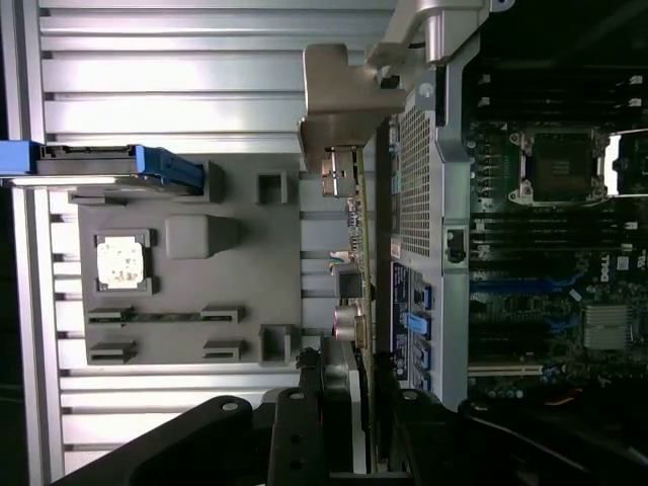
farther target (the spot at pixel (504, 308), the spot at pixel (494, 409)) - the spot at pixel (504, 308)
farther from viewpoint the spot at pixel (380, 387) vs the spot at pixel (434, 172) - the spot at pixel (434, 172)
depth of the spot at pixel (54, 171) - 24 cm
